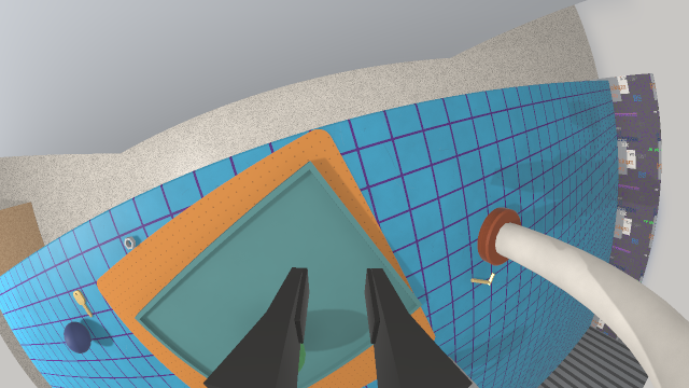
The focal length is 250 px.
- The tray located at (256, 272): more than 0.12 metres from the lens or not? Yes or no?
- Yes.
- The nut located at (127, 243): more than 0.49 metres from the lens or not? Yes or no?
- No.
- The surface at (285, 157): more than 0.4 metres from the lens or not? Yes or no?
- No.
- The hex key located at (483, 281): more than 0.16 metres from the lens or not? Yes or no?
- Yes.
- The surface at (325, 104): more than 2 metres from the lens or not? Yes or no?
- No.
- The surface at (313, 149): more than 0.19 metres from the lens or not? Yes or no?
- Yes.
